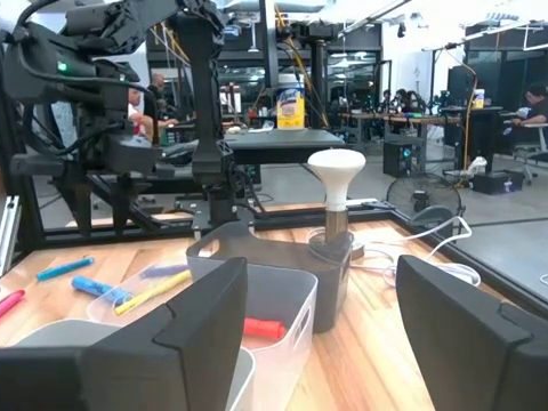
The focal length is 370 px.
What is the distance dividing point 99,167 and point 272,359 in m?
0.312

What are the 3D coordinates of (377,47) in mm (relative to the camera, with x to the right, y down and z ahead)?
(1464, -2233, 5146)

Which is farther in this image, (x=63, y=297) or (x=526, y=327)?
(x=63, y=297)

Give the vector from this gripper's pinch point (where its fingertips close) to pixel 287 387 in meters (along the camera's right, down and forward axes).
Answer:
(-0.003, 0.145, 0.221)

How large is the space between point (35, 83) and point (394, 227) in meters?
0.638

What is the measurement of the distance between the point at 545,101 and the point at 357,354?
4.495 meters

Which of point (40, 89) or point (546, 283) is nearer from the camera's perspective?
point (40, 89)

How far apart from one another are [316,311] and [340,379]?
0.084 metres

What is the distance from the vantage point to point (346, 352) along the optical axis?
0.392 meters

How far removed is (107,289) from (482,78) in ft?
18.216

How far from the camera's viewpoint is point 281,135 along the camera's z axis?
124.6 cm

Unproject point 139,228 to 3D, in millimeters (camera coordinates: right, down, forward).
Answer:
(-270, 48, 756)

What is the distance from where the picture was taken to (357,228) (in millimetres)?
757

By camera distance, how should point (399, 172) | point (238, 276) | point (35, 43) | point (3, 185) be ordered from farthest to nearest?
1. point (399, 172)
2. point (3, 185)
3. point (35, 43)
4. point (238, 276)

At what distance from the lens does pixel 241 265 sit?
0.321ft

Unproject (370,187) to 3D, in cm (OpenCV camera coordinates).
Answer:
(116.5, -21.2, 439.9)

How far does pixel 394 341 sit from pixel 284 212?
0.461 metres

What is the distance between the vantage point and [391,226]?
0.754 m

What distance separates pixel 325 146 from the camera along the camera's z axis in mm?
1027

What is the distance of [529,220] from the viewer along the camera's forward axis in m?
3.211

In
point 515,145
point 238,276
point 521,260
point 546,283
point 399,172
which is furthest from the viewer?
point 399,172

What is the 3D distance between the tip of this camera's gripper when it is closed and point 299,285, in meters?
0.302

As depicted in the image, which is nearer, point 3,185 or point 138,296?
point 138,296

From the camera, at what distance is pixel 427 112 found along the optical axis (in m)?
4.983

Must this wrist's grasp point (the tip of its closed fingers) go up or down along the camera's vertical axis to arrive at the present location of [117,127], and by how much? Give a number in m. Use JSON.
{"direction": "up", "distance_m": 0.112}

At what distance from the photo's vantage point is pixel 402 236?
70.1cm

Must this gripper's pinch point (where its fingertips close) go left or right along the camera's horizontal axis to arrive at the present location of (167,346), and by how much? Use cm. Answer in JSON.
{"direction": "left", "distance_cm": 3.2}
